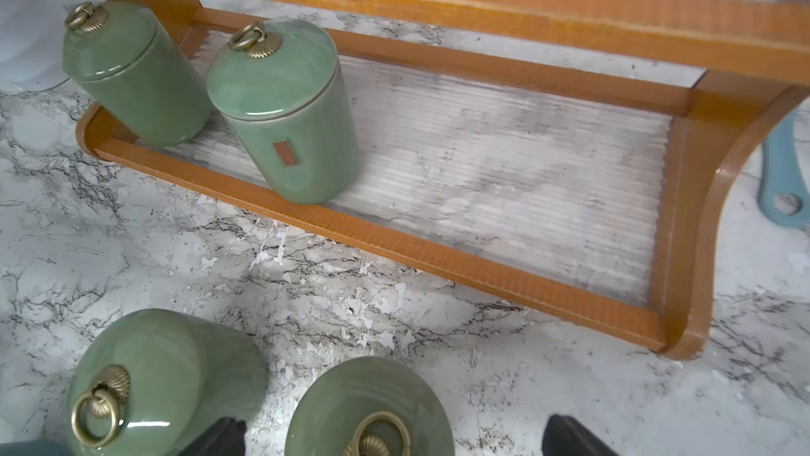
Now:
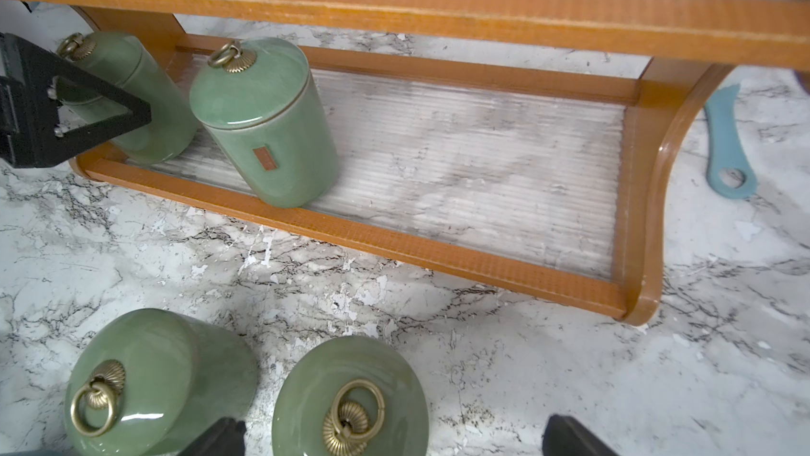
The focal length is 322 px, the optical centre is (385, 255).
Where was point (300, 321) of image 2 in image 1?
[312, 324]
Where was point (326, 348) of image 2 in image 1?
[346, 369]
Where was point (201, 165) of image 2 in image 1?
[214, 151]
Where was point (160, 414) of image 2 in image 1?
[166, 423]
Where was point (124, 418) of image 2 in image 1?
[129, 427]
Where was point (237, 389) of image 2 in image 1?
[244, 393]
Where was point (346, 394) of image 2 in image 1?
[368, 426]
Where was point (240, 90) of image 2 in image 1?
[263, 78]
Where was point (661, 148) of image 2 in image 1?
[719, 170]
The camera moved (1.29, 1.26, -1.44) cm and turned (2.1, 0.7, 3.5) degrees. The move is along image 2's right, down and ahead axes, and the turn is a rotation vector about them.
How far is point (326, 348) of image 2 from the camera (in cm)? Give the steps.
Same point in image 1: (346, 369)
Lens distortion: small
Without the rotation = (346, 369) rotated by (-2.1, -0.7, -3.5) degrees = (349, 385)
Disparity in y = 385 - 348 = 37 px
Pixels from centre = 385 - 255 = 130 px
Depth = (focal length * move down - pixels from centre * move ahead) / disparity = (322 * 1.26 - 130 * (-1.44)) / 37 = (405.72 - (-187.2)) / 37 = 592.92 / 37 = 16.0 cm
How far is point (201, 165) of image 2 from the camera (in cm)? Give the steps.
Same point in image 1: (214, 151)
Lens distortion: small
Without the rotation = (214, 151) rotated by (-2.1, -0.7, -3.5) degrees = (205, 174)
Disparity in y = 174 - 165 = 9 px, too small to triangulate
Estimated depth ~ 31.3 cm
